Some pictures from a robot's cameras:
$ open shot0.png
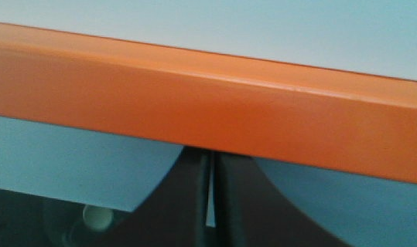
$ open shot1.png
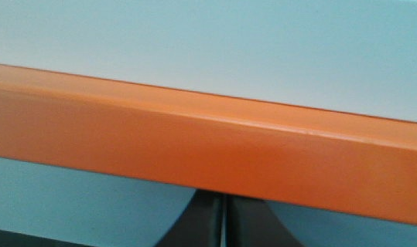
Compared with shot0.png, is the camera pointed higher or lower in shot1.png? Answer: higher
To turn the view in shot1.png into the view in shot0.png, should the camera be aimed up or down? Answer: down
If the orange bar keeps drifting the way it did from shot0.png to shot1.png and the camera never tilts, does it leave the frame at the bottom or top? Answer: bottom
